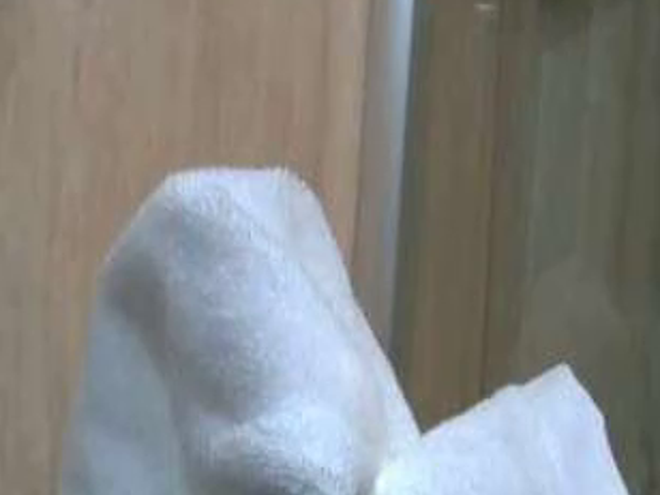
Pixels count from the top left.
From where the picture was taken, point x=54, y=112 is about 13.6 in away.
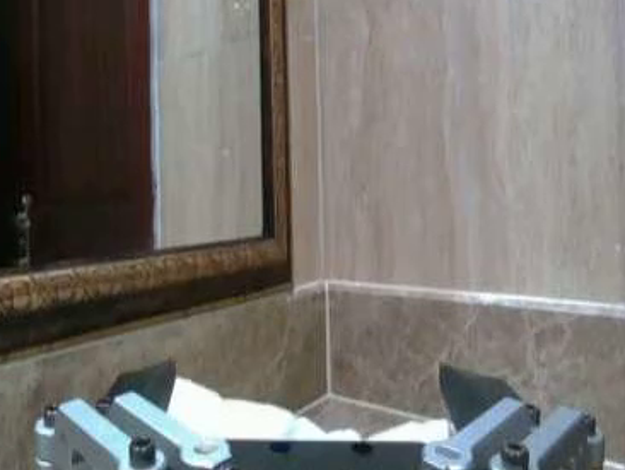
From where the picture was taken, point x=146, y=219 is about 39.5 in away.
